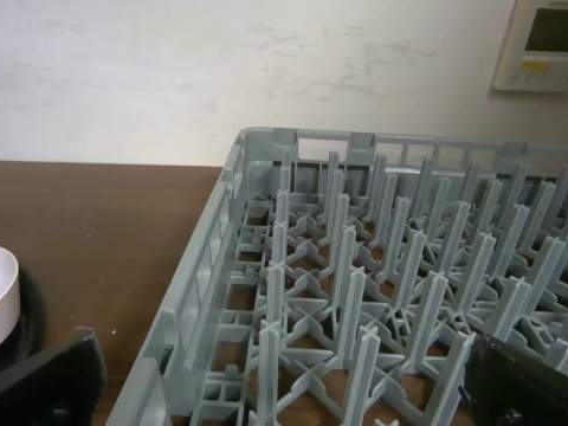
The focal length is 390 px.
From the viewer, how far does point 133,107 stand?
1.889 feet

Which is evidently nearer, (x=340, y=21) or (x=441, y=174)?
(x=441, y=174)

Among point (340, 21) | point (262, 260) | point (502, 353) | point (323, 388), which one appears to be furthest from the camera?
point (340, 21)

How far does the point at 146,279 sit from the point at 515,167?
1.445ft

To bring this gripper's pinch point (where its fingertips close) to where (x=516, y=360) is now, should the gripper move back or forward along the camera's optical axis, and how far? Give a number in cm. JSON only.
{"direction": "back", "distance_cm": 1.8}

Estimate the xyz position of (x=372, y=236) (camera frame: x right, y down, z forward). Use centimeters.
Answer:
(10.1, 2.7, 44.2)

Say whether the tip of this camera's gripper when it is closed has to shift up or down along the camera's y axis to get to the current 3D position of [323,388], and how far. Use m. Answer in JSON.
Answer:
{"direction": "down", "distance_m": 0.082}

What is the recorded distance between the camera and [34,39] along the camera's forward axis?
52.7 centimetres

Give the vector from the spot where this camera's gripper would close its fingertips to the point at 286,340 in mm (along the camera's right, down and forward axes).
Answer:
(2, 63, 199)

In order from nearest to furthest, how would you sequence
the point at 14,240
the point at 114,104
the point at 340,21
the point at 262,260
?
the point at 262,260 < the point at 14,240 < the point at 340,21 < the point at 114,104

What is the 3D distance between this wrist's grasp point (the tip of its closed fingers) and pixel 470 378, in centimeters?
4.6

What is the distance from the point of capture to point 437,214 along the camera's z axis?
43.0cm

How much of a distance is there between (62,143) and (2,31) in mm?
166

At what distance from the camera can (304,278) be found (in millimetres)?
348

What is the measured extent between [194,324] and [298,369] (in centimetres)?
8.2

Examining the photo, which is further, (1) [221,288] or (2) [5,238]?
(2) [5,238]

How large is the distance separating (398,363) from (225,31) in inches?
18.41

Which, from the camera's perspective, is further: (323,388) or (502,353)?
(323,388)

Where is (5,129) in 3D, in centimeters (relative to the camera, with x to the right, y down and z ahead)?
(-43.2, -12.9, 58.9)

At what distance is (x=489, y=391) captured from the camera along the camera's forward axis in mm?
85

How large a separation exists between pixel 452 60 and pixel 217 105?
351 mm

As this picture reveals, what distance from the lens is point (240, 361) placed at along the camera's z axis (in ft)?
0.92

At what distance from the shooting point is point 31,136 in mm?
595

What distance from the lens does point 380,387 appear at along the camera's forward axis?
0.26m

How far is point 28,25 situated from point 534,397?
0.66m

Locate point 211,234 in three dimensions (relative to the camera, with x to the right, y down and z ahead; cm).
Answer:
(-5.3, 1.6, 28.0)

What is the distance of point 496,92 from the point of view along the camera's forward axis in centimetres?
57.7
